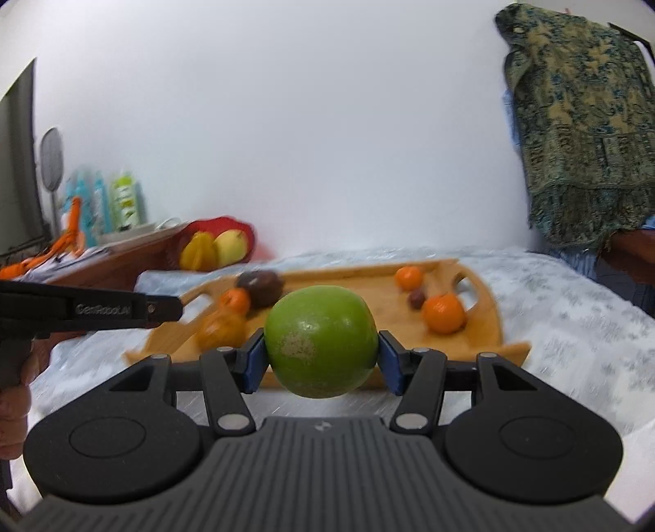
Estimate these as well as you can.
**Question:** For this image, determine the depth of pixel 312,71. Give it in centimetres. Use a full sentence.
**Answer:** From the viewpoint of this photo, pixel 312,71 is 68 cm away.

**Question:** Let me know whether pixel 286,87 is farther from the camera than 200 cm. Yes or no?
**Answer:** no

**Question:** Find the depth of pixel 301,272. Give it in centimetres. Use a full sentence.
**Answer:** The distance from the camera to pixel 301,272 is 47 cm.

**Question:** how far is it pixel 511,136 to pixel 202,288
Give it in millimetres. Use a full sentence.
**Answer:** The vector from pixel 511,136 to pixel 202,288 has a length of 778 mm.

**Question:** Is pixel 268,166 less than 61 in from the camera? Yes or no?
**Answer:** yes

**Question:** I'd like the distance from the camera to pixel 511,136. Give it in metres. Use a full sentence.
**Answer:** From where the picture was taken, pixel 511,136 is about 0.63 m away.

